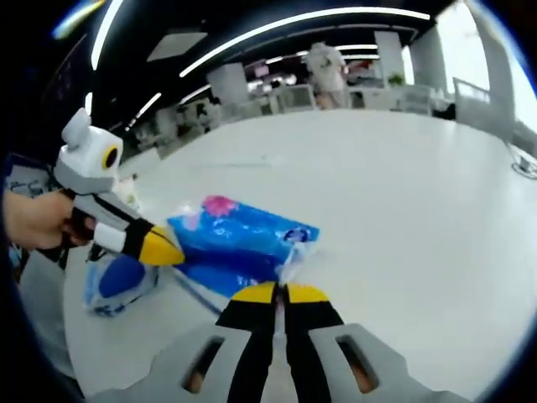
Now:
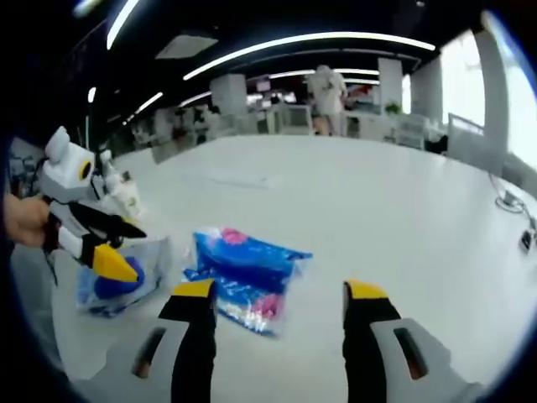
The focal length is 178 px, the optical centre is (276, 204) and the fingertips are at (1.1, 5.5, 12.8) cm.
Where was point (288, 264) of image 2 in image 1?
[284, 248]
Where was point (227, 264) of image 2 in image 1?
[211, 249]
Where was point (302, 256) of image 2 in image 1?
[305, 235]
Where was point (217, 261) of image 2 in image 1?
[200, 248]
